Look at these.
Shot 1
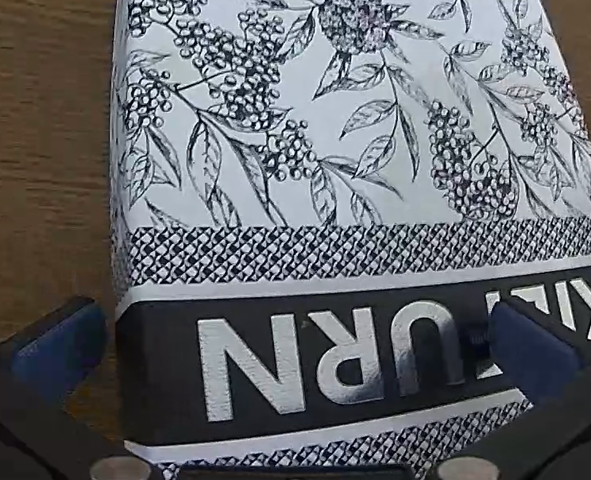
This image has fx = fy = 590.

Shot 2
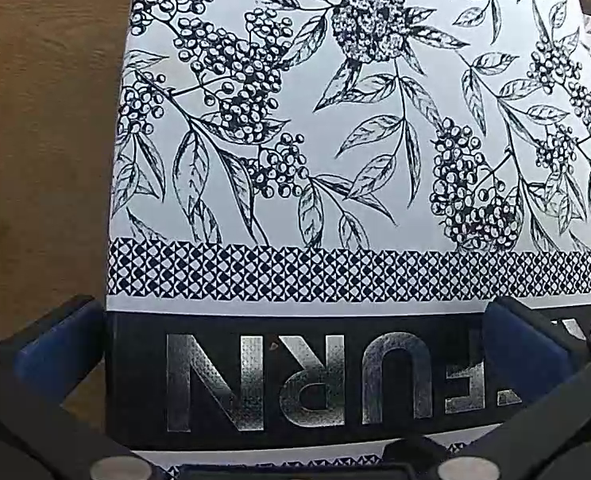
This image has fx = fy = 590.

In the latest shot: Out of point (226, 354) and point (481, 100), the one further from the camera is point (481, 100).
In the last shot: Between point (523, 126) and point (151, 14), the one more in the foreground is point (151, 14).
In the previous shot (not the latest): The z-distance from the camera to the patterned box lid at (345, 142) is 0.15 meters.
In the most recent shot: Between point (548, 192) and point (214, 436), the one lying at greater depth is point (548, 192).
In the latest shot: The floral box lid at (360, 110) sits 0.15 meters from the camera.
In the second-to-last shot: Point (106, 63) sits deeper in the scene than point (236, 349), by 0.05 meters.
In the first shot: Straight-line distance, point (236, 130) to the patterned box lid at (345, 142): 0.03 meters.
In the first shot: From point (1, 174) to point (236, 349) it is 0.09 meters.
